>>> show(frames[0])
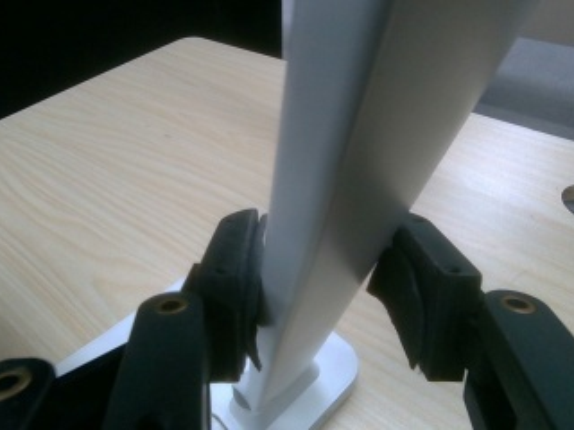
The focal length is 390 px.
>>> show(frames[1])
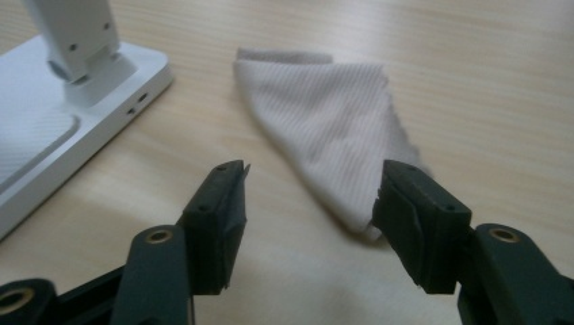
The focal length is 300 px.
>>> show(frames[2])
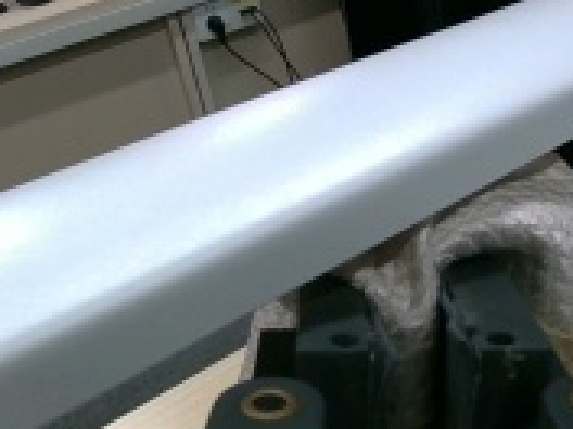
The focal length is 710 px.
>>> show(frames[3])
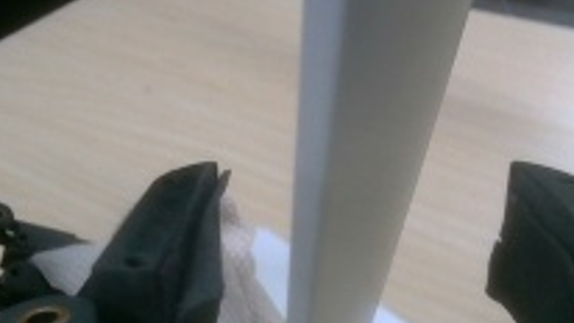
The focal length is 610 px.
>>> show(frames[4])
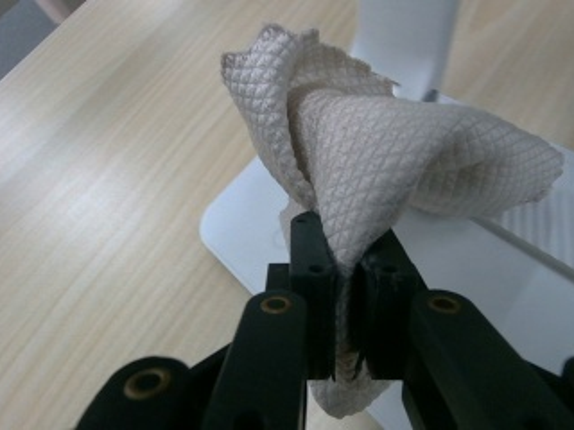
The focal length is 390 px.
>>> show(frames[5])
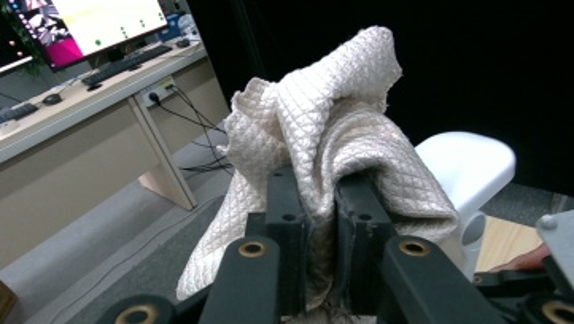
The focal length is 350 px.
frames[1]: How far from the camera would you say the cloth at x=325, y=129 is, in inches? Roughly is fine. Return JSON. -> {"estimate_in": 7}
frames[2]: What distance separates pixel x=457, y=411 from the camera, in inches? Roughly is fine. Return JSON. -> {"estimate_in": 3}
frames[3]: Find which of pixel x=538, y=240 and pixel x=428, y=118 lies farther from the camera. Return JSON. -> {"estimate": "pixel x=428, y=118"}
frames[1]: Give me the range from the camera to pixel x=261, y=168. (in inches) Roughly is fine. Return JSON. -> {"estimate_in": 7}
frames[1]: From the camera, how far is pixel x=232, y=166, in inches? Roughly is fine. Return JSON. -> {"estimate_in": 4}
